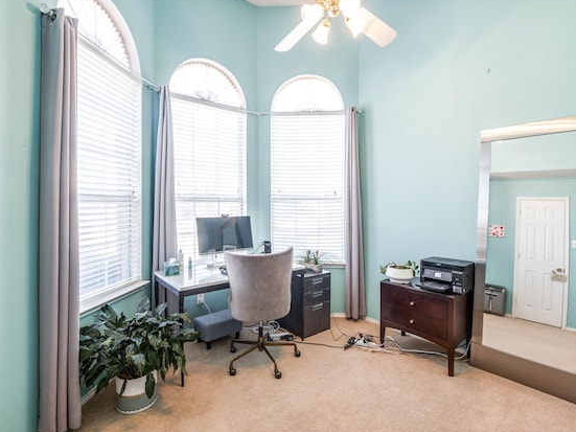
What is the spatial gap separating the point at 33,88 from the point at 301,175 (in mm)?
2554

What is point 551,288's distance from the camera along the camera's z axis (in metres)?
2.15

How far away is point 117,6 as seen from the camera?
96.0 inches

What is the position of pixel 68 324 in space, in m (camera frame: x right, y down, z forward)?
(-1.26, 0.62, 1.76)

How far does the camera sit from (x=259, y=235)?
3.70 m

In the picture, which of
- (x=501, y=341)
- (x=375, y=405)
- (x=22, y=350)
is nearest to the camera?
(x=22, y=350)

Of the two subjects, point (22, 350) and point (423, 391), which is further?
point (423, 391)

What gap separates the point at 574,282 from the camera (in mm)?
2035

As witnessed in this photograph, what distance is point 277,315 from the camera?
8.06 ft

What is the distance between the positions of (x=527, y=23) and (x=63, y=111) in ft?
10.9

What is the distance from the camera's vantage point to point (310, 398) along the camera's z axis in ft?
6.82

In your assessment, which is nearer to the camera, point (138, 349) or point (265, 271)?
point (138, 349)

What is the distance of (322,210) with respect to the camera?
3.67 metres

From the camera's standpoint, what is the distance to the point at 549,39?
2.16 meters

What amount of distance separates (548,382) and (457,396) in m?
0.68

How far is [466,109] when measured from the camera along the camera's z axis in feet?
8.66

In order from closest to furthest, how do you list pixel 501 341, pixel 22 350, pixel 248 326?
pixel 22 350, pixel 501 341, pixel 248 326

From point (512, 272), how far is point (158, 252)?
307 centimetres

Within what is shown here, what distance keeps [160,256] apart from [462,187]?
2.88 metres

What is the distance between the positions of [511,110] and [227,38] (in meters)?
2.98

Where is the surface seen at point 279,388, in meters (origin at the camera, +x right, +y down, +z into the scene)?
(-0.06, 1.27, 2.20)

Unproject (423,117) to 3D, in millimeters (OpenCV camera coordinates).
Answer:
(1375, -991, 2951)
